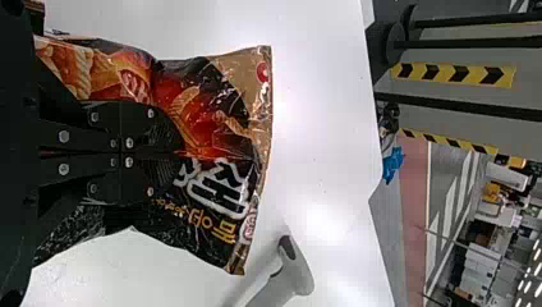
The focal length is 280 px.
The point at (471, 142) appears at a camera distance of 2.22 m.
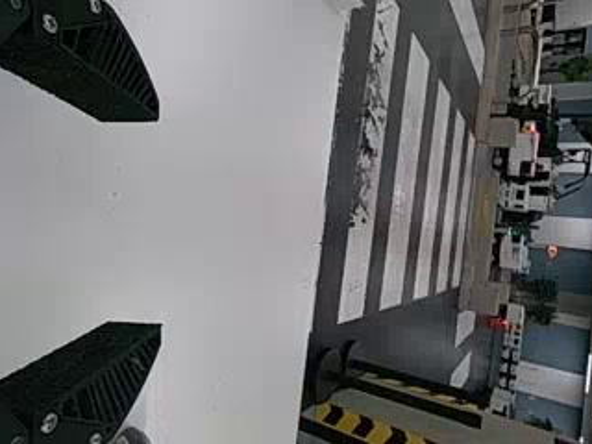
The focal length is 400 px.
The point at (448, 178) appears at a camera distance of 4.69 m.
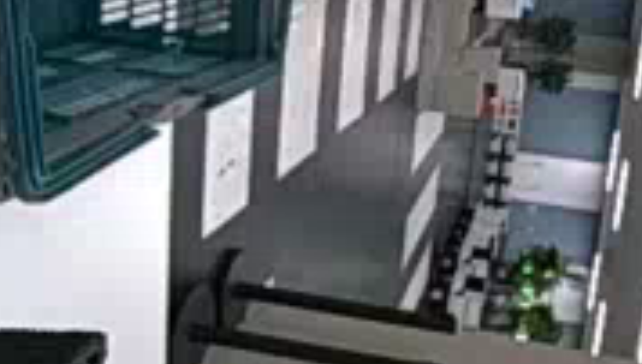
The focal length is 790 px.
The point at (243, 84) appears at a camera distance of 0.52 m.
